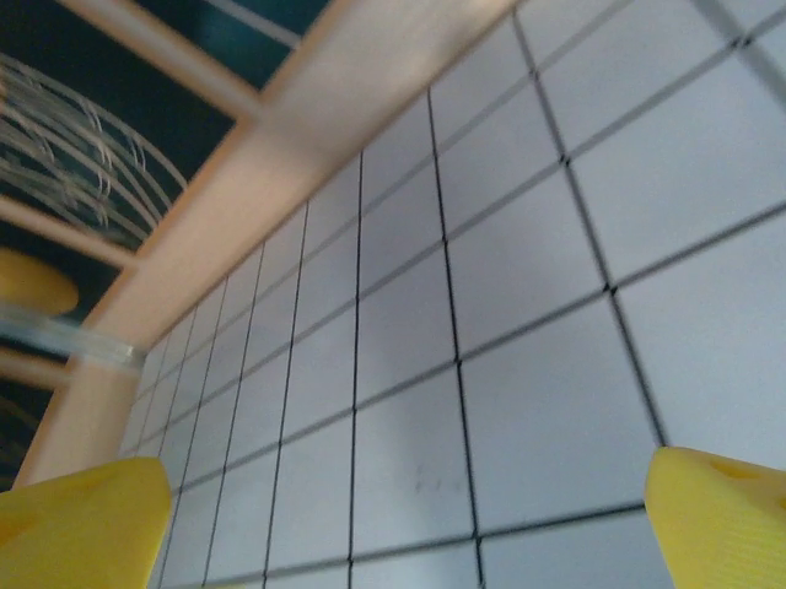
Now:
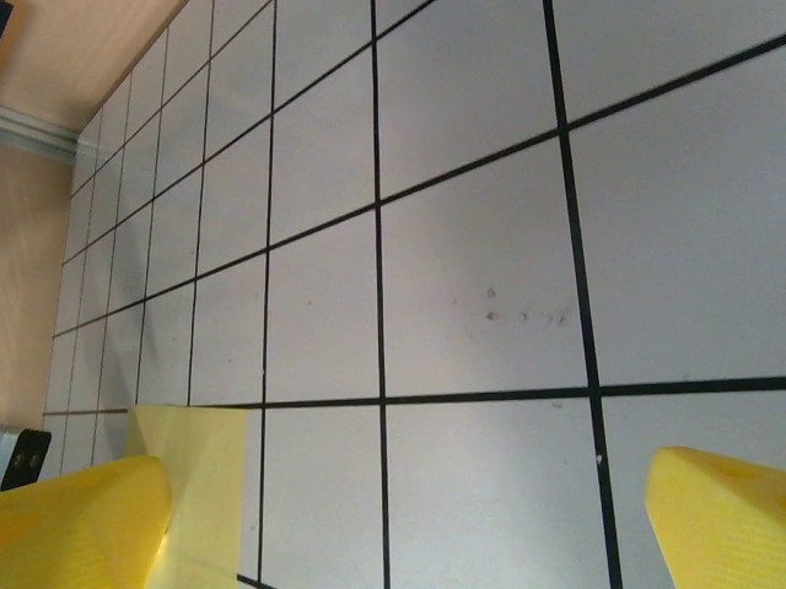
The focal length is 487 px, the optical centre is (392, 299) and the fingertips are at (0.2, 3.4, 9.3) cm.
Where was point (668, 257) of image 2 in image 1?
[512, 441]
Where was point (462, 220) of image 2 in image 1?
[404, 419]
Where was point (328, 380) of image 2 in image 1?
[314, 548]
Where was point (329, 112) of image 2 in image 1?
[328, 342]
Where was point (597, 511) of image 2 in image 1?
out of view
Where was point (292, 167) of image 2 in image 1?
[302, 381]
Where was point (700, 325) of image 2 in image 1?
[530, 485]
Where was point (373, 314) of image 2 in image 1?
[348, 491]
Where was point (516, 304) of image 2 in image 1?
[433, 477]
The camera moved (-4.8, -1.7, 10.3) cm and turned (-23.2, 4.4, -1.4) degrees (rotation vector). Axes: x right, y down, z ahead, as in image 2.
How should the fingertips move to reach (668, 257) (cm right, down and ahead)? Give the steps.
Same point in image 1: (512, 441)
Lens distortion: small
Without the rotation = (512, 441) rotated by (23.2, -4.4, 1.4) degrees = (468, 241)
Shift in x = 468 − 668 = -200 px
Pixels from centre = 468 − 392 = 76 px
Depth = (focal length × move right − pixels from centre × move ahead) / shift = (487 × (-4.8) − 76 × 10.3) / (-200) = (-2337.6 − 782.8) / (-200) = -3120.4 / (-200) = 15.6 cm
Right of the camera = (x − centre x) × depth / focal length = (668 − 392) × 15.6 / 487 = 8.8 cm
Down from the camera = (y − centre y) × depth / focal length = (257 − 299) × 15.6 / 487 = -1.3 cm
Offset = (right, down, depth) − fingertips = (8.8, -1.3, 15.6) − (0.2, 3.4, 9.3) = (8.6, -4.7, 6.3) cm
Would the fingertips close on that exact spot? no
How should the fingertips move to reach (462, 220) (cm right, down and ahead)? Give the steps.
Same point in image 1: (404, 419)
Lens distortion: small
Without the rotation = (404, 419) rotated by (23.2, -4.4, 1.4) degrees = (366, 218)
Shift in x = 366 − 462 = -96 px
Pixels from centre = 366 − 392 = -26 px
Depth = (focal length × move right − pixels from centre × move ahead) / shift = (487 × (-4.8) − (-26) × 10.3) / (-96) = (-2337.6 − (-267.8)) / (-96) = -2069.8 / (-96) = 21.6 cm
Right of the camera = (x − centre x) × depth / focal length = (462 − 392) × 21.6 / 487 = 3.1 cm
Down from the camera = (y − centre y) × depth / focal length = (220 − 299) × 21.6 / 487 = -3.5 cm
Offset = (right, down, depth) − fingertips = (3.1, -3.5, 21.6) − (0.2, 3.4, 9.3) = (2.9, -6.9, 12.3) cm
Would the fingertips close on that exact spot? no
